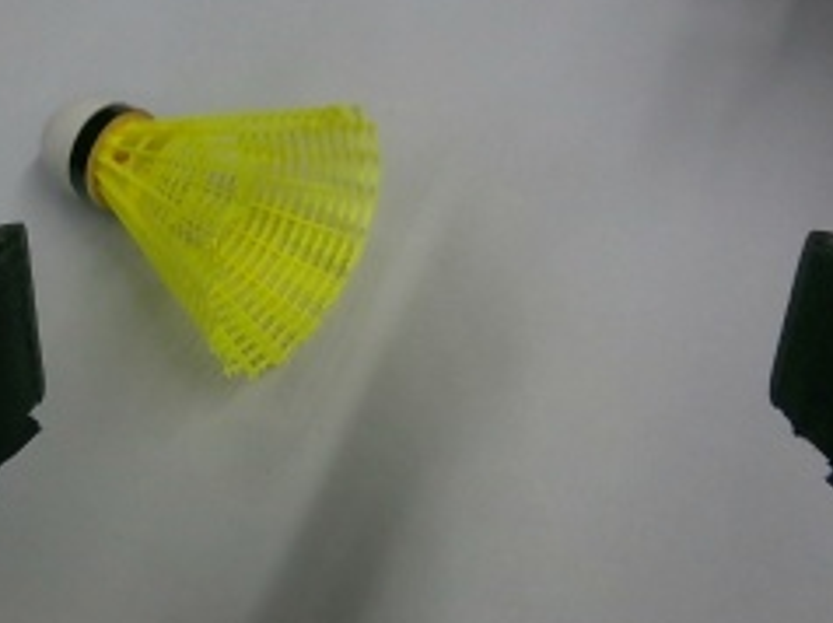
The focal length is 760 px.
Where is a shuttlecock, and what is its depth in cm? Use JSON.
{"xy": [281, 236], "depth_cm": 19.8}
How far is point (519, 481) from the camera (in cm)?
18.2
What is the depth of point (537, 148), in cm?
21.9
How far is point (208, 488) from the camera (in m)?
0.177
